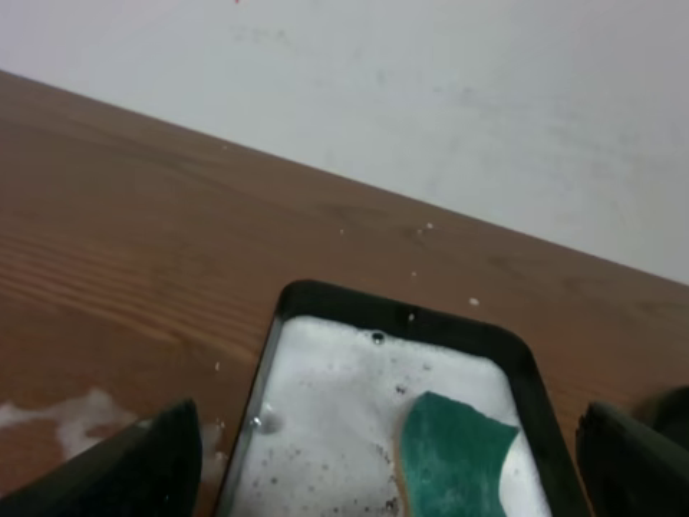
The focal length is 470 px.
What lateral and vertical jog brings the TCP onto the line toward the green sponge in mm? 35 millimetres right; 136 millimetres down
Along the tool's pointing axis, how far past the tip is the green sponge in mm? approx. 116 millimetres
